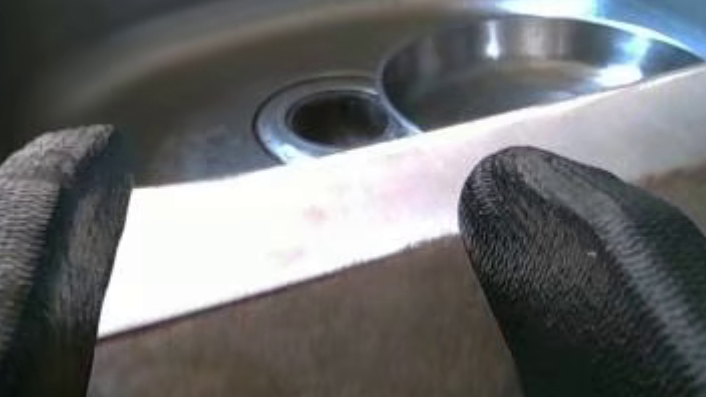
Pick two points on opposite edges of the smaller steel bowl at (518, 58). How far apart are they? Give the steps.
Actual span ≈ 16.7 cm
Opposite edges: (382, 89), (646, 30)
Span in pixels = √((646 − 382)² + (89 − 30)²) = 271 px
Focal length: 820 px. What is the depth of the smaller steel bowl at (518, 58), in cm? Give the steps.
Depth = focal length × actual span / span in pixels = 820 × 16.7 / 271 = 50.5 cm
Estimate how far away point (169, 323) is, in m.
0.111
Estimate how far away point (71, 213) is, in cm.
8.4
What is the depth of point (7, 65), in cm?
47.1
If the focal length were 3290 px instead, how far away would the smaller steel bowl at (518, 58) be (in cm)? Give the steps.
Depth = focal length × actual span / span in pixels = 3290 × 16.7 / 271 = 202.7 cm
